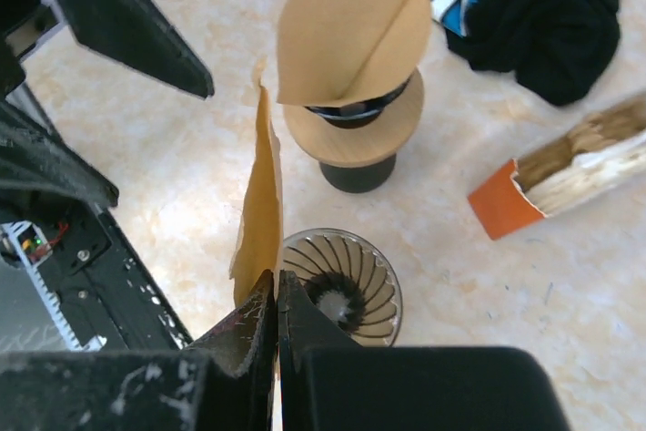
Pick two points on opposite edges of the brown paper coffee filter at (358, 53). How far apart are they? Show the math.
Actual size ≈ 9.4 cm
Endpoints: (277, 53), (423, 53)
Apparent size = 423 - 277 = 146 px
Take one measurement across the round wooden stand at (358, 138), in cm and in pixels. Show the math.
Actual size ≈ 9.2 cm
Endpoints: (307, 153), (417, 123)
Apparent size = sqrt((417 - 307)^2 + (153 - 123)^2) = 114 px
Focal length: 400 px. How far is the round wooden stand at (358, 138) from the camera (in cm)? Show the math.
Distance = focal length * actual size / apparent size = 400 * 9.2 / 114 = 32.3 cm
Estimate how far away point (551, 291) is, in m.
0.40
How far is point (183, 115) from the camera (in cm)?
53.7
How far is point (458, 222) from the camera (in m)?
0.43
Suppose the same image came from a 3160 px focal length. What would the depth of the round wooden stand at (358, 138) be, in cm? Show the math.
Distance = focal length * actual size / apparent size = 3160 * 9.2 / 114 = 255.0 cm
